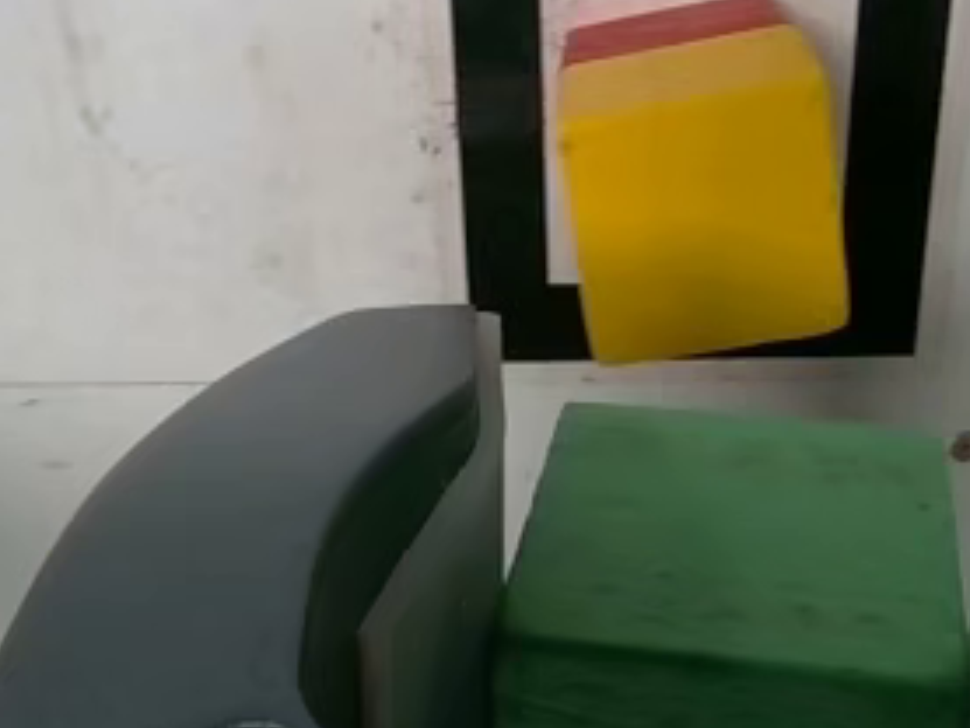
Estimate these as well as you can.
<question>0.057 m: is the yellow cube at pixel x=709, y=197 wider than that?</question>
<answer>No</answer>
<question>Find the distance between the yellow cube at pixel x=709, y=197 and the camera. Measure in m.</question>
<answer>0.227 m</answer>
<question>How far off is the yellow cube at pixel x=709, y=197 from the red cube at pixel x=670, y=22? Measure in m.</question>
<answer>0.048 m</answer>
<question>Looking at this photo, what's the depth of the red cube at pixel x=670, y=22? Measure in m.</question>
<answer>0.255 m</answer>
